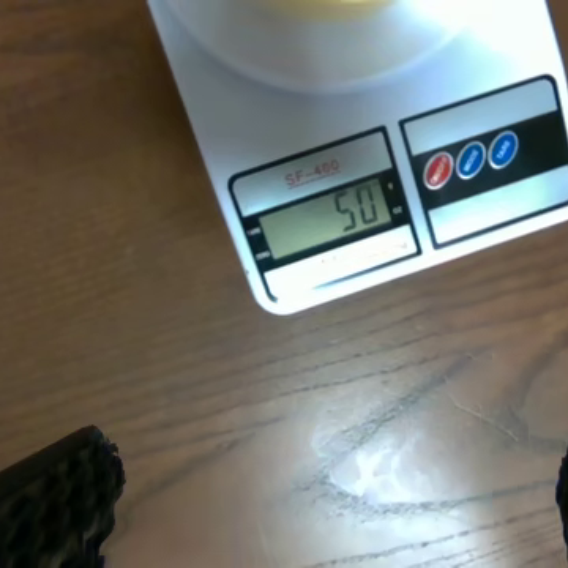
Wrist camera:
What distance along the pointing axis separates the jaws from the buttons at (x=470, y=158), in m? about 0.143 metres
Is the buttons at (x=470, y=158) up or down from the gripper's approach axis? up
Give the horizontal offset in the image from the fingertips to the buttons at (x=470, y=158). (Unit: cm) right by 5.3 centimetres
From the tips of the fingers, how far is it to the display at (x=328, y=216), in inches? about 5.1 inches
